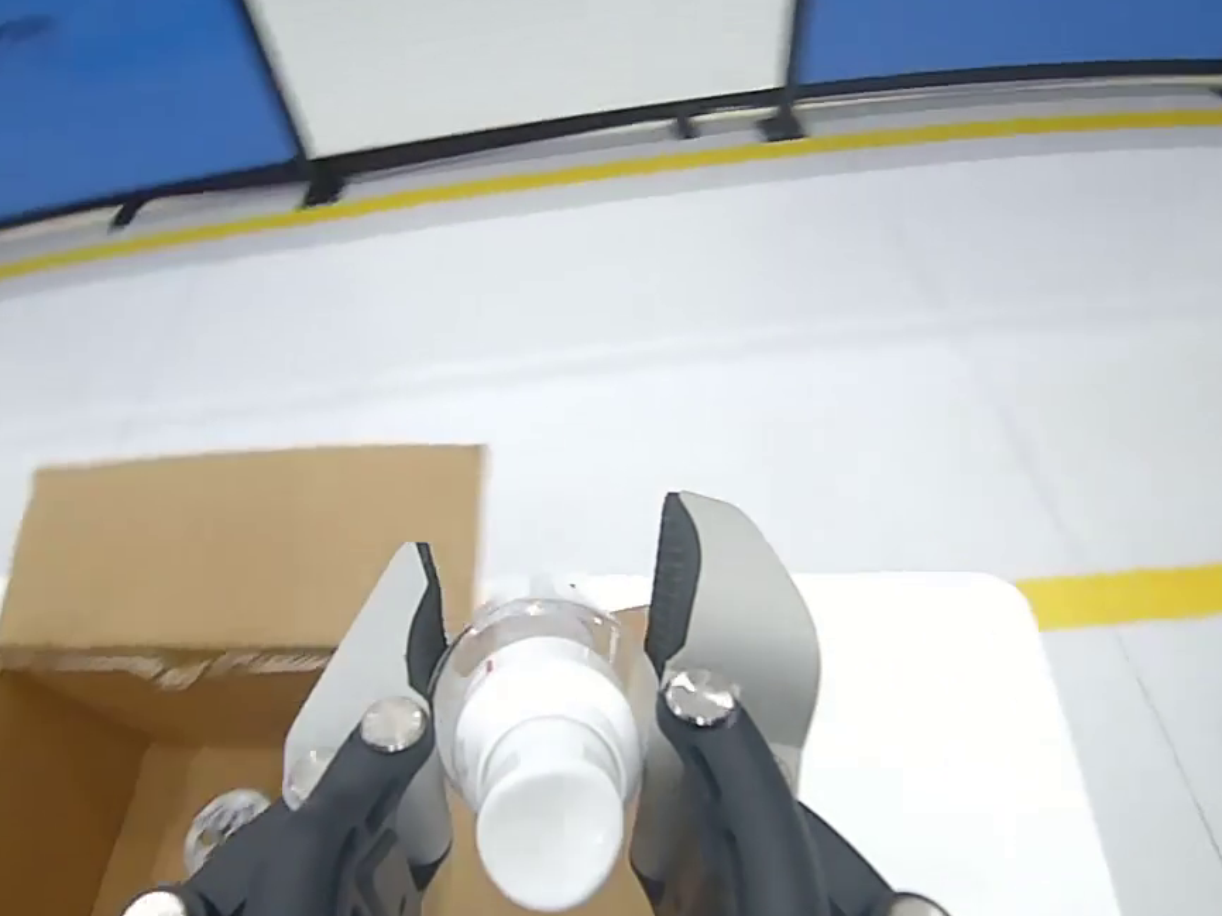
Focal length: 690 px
Teleop here, how wide is the white cap located at (552, 812) so I can set the jaws? In millimetres, please. A rough figure will do. Format: JSON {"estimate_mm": 17}
How far is the white cap located at (552, 812) from me, looking through this camera? In millimetres, please. A rough figure will do. Format: JSON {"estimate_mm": 82}
Find the distance between the bottle located at (539, 738) and the camera. In millimetres, please. A rough figure will do. Format: JSON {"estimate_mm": 84}
